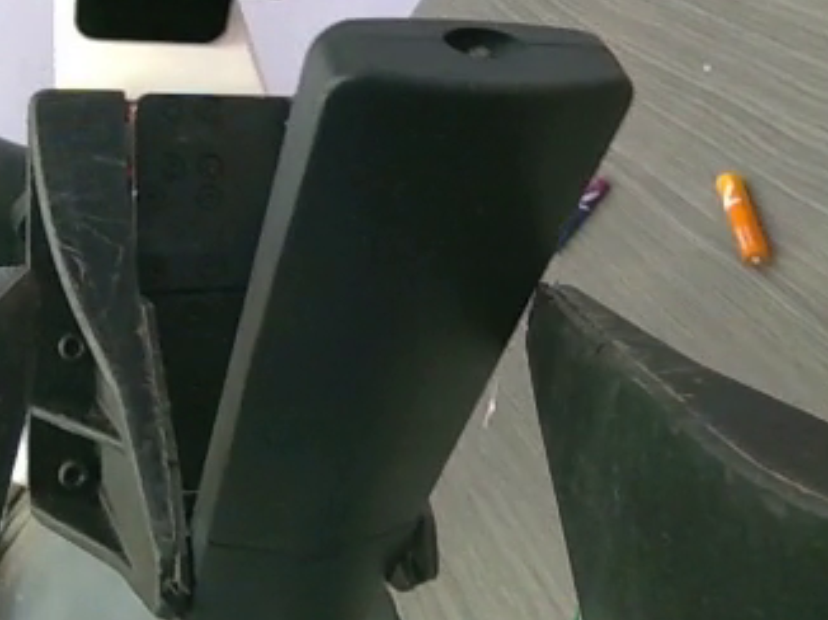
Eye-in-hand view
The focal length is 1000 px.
Prompt: Measure how far the orange battery @ (732, 186) is from the gripper's fingertips.
[A] 31.1 centimetres [B] 48.7 centimetres
Response: [A]

